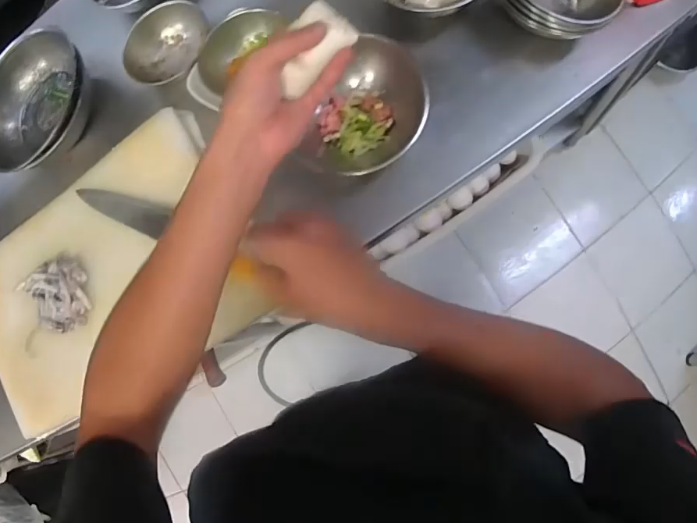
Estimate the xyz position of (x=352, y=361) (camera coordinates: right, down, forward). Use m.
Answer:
(0.013, 0.258, 1.218)

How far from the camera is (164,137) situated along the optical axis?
0.576 m

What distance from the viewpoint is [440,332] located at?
0.355 meters

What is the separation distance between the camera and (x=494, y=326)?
0.354 metres

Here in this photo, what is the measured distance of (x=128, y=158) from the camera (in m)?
0.583

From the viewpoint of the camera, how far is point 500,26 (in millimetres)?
552

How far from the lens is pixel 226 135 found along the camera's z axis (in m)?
0.339

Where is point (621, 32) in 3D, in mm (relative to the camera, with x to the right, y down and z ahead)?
(401, -307, 544)

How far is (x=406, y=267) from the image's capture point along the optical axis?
1.420 m

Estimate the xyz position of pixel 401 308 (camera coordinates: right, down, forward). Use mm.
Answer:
(41, 36, 367)

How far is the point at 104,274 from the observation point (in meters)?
0.568

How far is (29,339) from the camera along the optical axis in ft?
1.847
